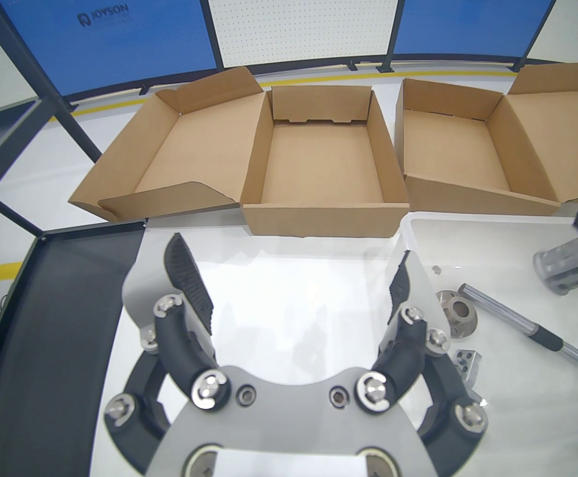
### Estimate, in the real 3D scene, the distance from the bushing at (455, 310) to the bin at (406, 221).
Roughly 5.3 inches in a straight line.

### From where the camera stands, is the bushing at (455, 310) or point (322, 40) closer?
Should be the bushing at (455, 310).

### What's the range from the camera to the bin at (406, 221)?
I'd say 9.3 inches.

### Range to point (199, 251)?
That's 12.8 inches.

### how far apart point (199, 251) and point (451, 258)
Around 13.9 inches.

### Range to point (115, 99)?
Maybe 58.6 inches.

